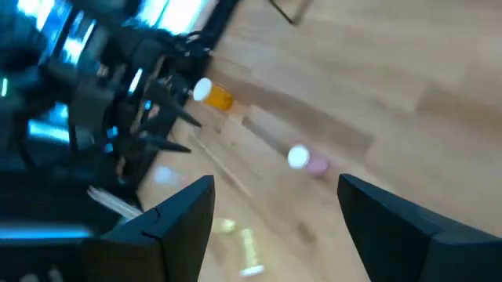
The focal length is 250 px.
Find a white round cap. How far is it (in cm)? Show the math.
Location: (299, 156)
Edge pixels: (298, 145), (298, 168)
Apparent size = 168 − 145 = 23 px
True size ≈ 2.8 cm
Depth = focal length × true size / apparent size = 250 × 2.8 / 23 = 30.4 cm
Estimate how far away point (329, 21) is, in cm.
40.6
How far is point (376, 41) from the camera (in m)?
0.34
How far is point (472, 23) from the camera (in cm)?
27.6
